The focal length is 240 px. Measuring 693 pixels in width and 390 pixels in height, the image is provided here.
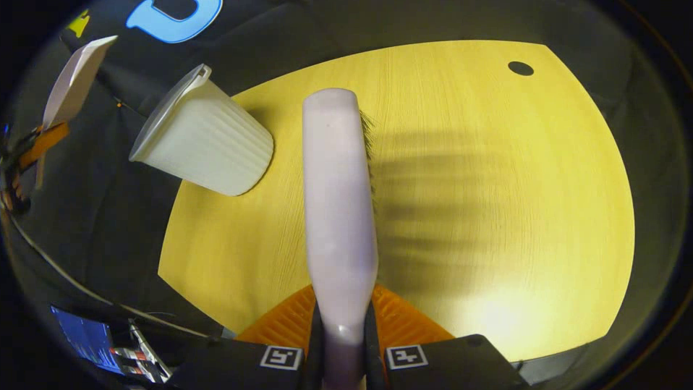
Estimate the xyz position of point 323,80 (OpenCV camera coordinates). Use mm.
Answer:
(-41, -247, 390)

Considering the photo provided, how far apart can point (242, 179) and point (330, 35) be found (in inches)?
13.52

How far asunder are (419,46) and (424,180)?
299mm

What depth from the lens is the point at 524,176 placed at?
205 millimetres

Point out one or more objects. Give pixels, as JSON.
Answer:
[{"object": "small lit screen", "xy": [87, 344]}, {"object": "round yellow wood-grain desktop", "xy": [488, 205]}]

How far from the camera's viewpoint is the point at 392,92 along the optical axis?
311mm

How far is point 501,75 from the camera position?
0.799 feet

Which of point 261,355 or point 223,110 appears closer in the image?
point 261,355

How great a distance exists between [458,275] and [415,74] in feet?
1.059

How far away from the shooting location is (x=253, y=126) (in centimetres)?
32.7

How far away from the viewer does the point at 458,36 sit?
0.290 metres

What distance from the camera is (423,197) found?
0.253 metres

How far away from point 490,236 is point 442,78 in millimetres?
259

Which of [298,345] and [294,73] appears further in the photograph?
[294,73]

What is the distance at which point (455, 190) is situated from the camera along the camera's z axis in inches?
9.44

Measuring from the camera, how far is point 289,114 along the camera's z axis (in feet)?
1.287

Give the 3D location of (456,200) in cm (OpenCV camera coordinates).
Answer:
(12.2, 0.6, 23.6)
